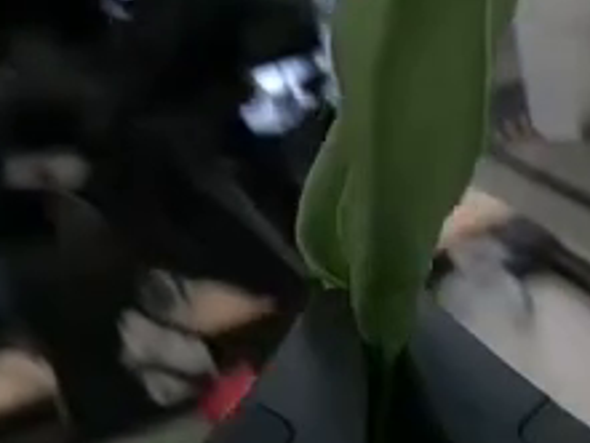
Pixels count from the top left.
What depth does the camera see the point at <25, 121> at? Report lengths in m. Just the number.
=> 0.277
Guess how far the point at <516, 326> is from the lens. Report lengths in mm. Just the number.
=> 519
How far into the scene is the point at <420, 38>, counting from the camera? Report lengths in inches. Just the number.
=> 3.5
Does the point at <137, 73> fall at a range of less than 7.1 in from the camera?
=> No.
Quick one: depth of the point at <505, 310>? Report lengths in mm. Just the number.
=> 513
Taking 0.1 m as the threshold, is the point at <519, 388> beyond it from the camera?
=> No.
